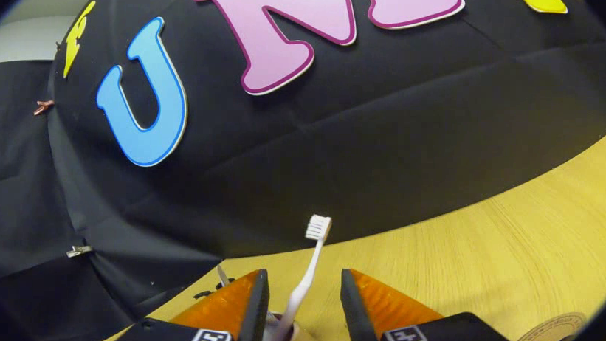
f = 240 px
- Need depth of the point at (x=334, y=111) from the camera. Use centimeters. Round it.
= 32
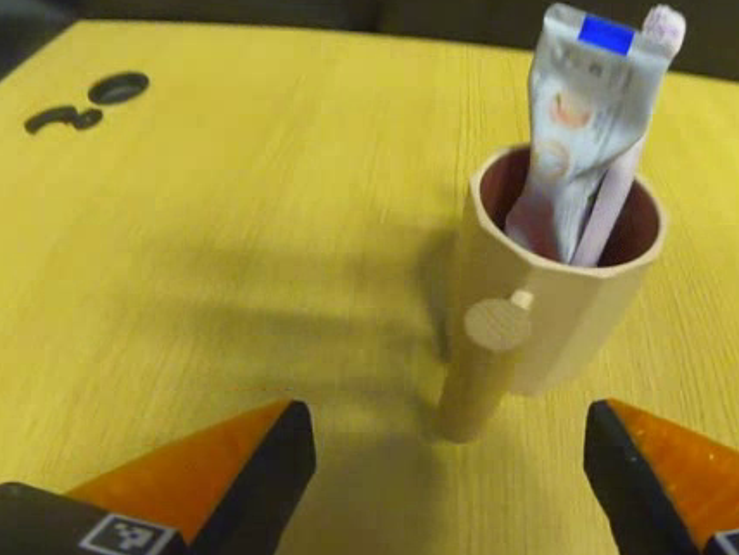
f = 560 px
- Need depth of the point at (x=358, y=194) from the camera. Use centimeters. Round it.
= 33
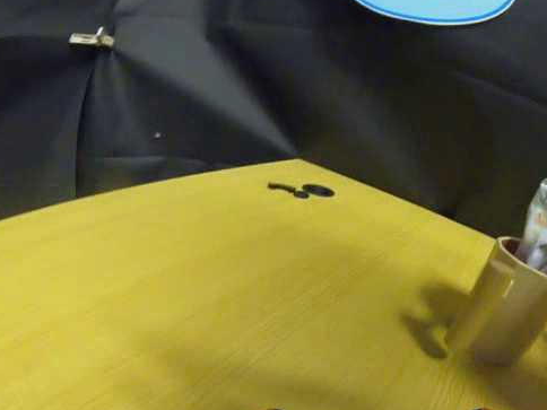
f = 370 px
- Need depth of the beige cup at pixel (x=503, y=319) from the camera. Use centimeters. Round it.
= 22
